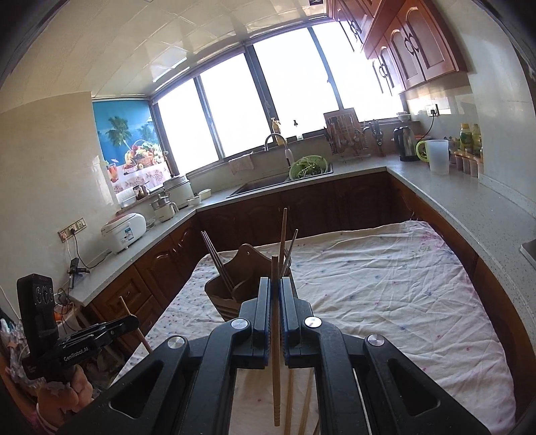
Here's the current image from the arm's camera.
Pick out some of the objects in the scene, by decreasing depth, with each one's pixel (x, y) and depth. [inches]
white bowl: [204, 194], 71.9 in
white rice cooker: [179, 190], 69.6 in
white bowl: [196, 200], 67.2 in
kitchen sink: [273, 180], 66.8 in
yellow bottle: [276, 124], 65.7 in
electric kettle: [164, 209], 60.0 in
green vegetable basket: [311, 165], 58.1 in
white rice cooker: [122, 231], 44.2 in
electric kettle: [405, 140], 40.0 in
clear plastic pitcher: [435, 152], 27.1 in

